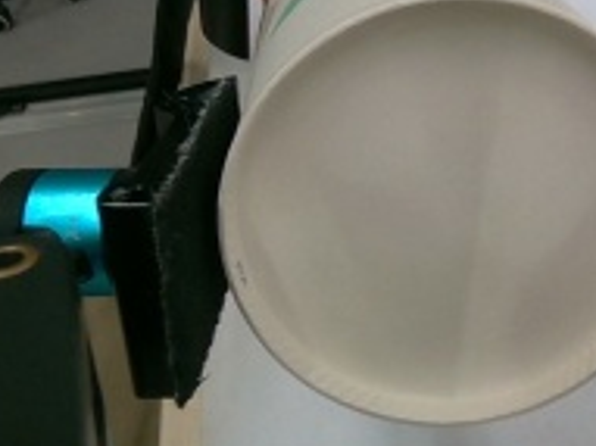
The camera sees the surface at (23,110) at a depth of 151 cm.
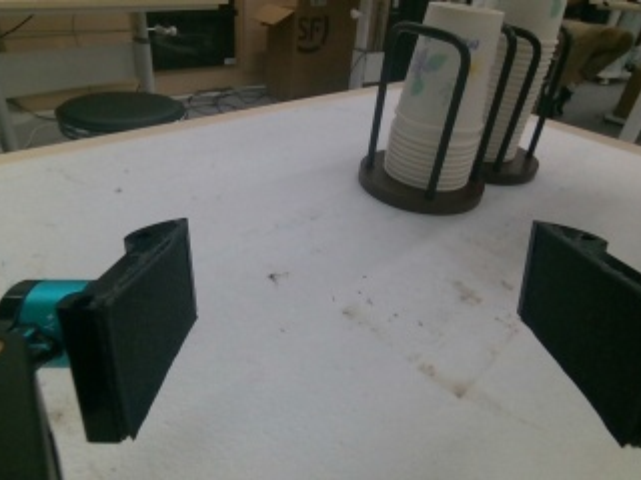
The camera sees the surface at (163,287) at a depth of 8 cm.
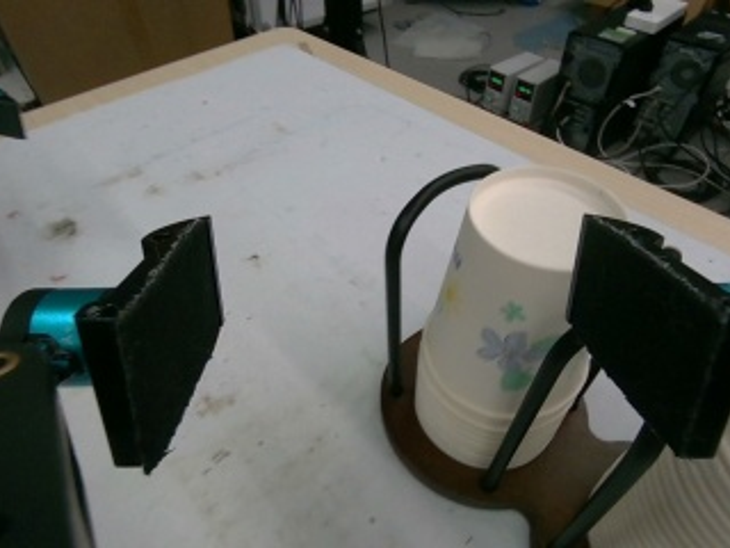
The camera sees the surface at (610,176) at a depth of 44 cm.
